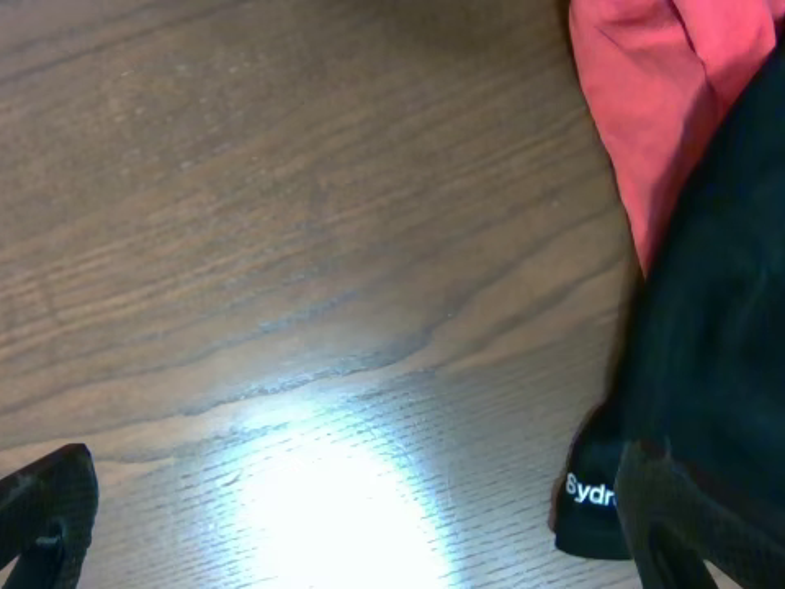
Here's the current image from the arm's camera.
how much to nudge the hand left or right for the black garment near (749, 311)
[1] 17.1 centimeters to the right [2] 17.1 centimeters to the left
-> [1] 17.1 centimeters to the right
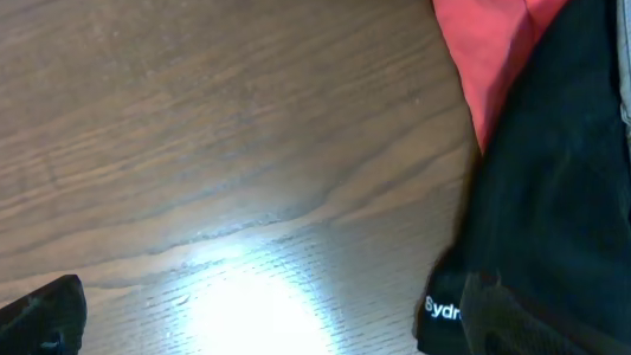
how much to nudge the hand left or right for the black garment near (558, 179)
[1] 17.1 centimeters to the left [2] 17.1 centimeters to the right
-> [2] 17.1 centimeters to the right
